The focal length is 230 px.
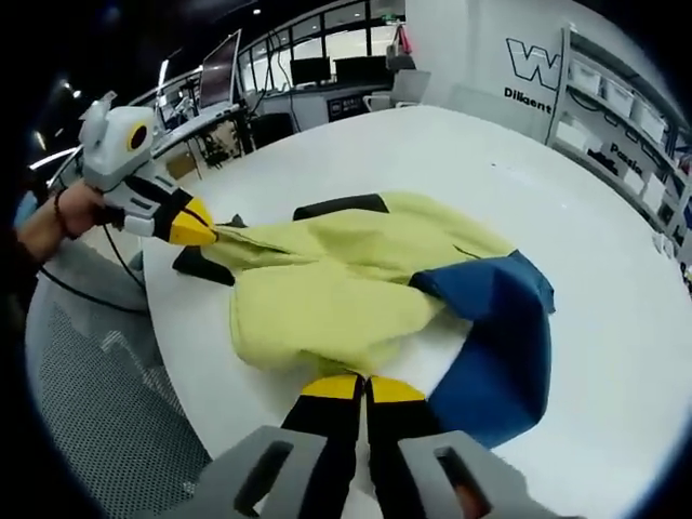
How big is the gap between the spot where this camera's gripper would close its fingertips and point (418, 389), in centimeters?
4.2

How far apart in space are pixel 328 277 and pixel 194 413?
16.3cm

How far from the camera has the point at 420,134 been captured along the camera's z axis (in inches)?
19.05

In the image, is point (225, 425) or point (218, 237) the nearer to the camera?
point (225, 425)

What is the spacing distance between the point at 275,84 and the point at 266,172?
5.149 meters

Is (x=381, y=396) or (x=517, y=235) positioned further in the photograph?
(x=517, y=235)

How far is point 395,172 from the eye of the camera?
33.7cm

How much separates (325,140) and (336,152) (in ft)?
0.338

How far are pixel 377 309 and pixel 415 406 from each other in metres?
0.058

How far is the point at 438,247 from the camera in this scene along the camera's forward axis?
0.620 feet

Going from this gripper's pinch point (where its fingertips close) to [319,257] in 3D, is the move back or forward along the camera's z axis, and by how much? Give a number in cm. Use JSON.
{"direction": "forward", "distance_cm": 4.5}

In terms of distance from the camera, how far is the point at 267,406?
0.134 meters

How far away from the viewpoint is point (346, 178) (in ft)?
1.074

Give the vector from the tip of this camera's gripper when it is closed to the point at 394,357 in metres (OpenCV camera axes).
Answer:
(0.014, 0.008, 0.028)

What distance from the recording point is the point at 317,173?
34.7cm

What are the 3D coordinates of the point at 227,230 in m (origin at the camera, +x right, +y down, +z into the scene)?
(-0.126, -0.038, 0.190)

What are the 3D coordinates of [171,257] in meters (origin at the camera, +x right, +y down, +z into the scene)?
(-0.266, -0.018, 0.242)

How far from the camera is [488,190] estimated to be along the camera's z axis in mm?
304

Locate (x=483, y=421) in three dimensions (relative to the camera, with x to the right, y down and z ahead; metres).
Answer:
(0.085, 0.103, 0.114)

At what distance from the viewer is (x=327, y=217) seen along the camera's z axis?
0.190 m

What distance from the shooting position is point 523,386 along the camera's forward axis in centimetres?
11.9

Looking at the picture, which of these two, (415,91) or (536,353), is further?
(415,91)

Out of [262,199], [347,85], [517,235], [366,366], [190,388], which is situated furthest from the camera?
[347,85]

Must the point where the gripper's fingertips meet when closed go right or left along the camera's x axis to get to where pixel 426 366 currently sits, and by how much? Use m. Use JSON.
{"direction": "right", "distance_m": 0.037}

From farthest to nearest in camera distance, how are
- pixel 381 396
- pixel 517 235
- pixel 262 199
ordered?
pixel 262 199 > pixel 517 235 > pixel 381 396

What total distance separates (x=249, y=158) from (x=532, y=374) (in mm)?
604

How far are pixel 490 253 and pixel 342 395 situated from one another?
0.193 m
